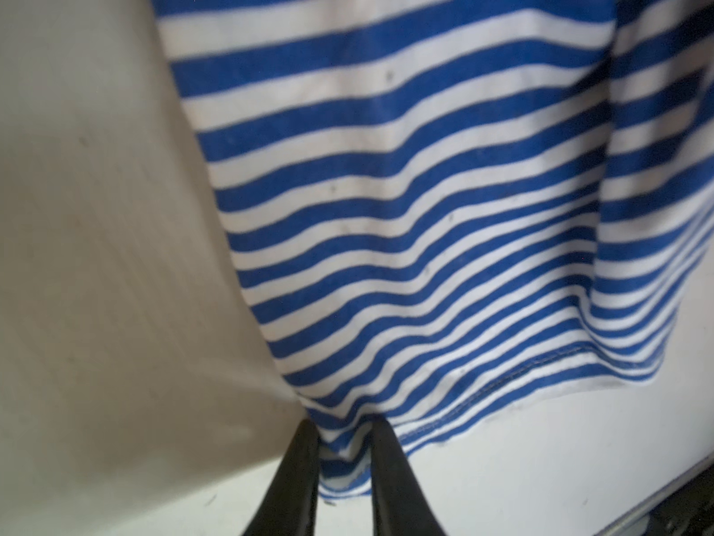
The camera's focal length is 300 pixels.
**Question:** What's the range from the camera to point (486, 130)?
A) 0.07 metres B) 0.13 metres C) 0.27 metres
**Answer:** A) 0.07 metres

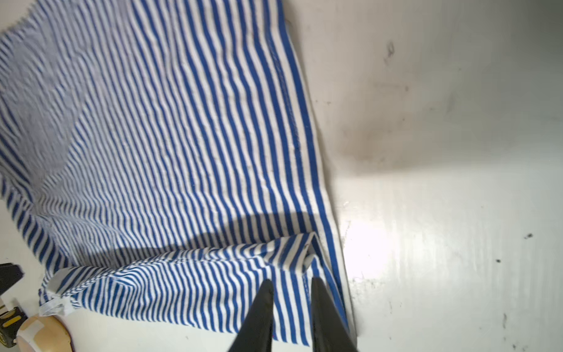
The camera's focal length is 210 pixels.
**Question:** What's the range from the camera to point (475, 307)?
A) 0.12 metres B) 0.23 metres
**Answer:** A) 0.12 metres

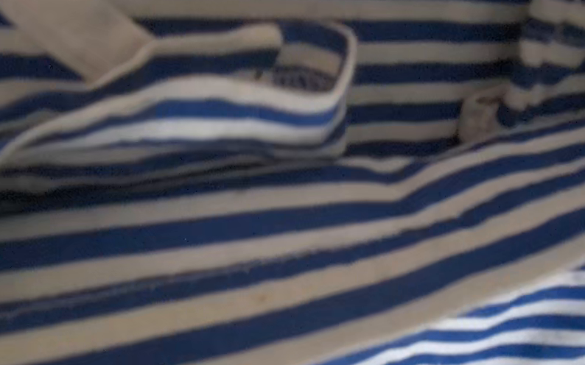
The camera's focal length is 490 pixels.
**Question:** What's the range from the camera to point (399, 65)?
A) 0.12 metres B) 0.24 metres
**Answer:** A) 0.12 metres

